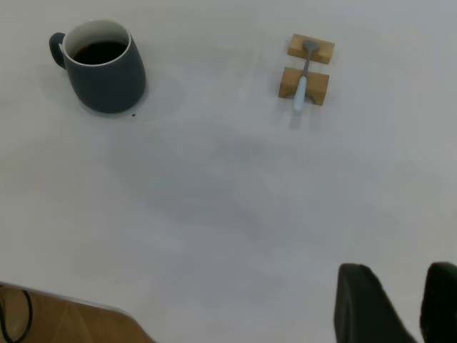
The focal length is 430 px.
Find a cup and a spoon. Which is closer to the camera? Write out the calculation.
Cup: at (110, 86), depth ≈ 51.9 cm
Spoon: at (310, 46), depth ≈ 60.1 cm
Depths: 51.9 < 60.1
Answer: cup
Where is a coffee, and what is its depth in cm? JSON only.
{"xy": [98, 53], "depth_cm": 55.4}
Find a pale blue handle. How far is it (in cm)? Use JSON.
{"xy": [298, 99], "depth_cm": 53.5}
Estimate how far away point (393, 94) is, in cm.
58.7
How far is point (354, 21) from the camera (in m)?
0.648
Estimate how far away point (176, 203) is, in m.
0.504
